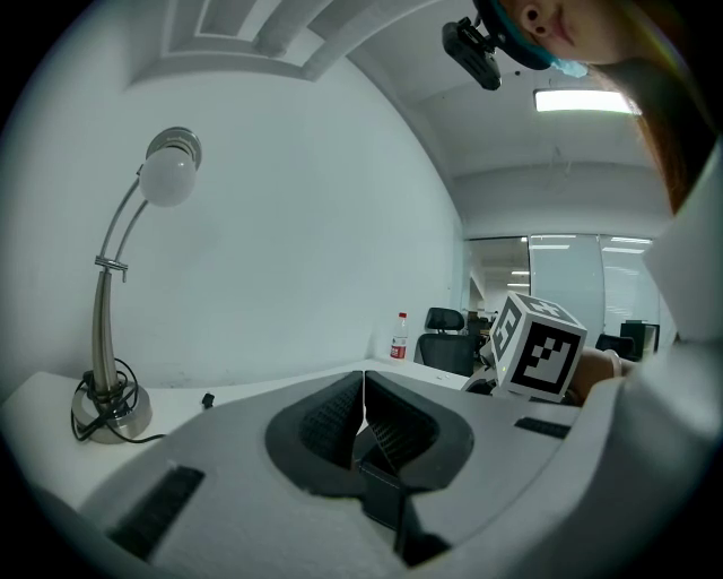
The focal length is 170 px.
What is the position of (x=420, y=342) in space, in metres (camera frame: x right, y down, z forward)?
(0.404, 0.374, 1.130)

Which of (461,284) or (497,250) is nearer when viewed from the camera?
(461,284)

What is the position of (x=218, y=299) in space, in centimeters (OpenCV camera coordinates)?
(-33.9, 2.4, 33.1)

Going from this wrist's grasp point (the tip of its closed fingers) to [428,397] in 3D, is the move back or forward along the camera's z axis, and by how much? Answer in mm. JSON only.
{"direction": "back", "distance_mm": 41}

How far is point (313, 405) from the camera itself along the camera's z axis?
0.065m

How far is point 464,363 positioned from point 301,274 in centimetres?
131.4

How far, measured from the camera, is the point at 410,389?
3.07 inches

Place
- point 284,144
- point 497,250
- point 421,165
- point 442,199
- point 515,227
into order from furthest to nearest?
point 497,250 > point 515,227 > point 442,199 > point 421,165 > point 284,144

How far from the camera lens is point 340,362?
24.35 inches

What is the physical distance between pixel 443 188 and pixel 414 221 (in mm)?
990

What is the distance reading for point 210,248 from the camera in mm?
311

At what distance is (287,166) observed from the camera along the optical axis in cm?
42.6

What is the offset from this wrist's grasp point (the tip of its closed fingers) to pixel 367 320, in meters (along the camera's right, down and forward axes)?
(0.012, 0.084, 0.614)

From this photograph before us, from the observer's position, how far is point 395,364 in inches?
27.11

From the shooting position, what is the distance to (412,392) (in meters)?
0.075

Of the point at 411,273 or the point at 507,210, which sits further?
the point at 507,210

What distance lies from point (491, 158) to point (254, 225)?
3303 mm

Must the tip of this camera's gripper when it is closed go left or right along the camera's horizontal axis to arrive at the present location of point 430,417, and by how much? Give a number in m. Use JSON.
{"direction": "right", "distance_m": 0.019}

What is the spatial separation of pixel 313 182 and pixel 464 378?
0.939m

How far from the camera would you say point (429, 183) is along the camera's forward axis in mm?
1250

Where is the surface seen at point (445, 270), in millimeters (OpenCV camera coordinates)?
(803, -174, 1558)

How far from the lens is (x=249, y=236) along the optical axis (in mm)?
375

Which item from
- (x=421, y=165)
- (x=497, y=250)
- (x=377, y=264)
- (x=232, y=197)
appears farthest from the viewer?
(x=497, y=250)

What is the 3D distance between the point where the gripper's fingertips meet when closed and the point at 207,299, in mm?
418

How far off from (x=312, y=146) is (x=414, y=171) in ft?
2.750

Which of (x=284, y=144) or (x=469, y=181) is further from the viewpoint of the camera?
(x=469, y=181)

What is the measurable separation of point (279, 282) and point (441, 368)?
118.3 cm
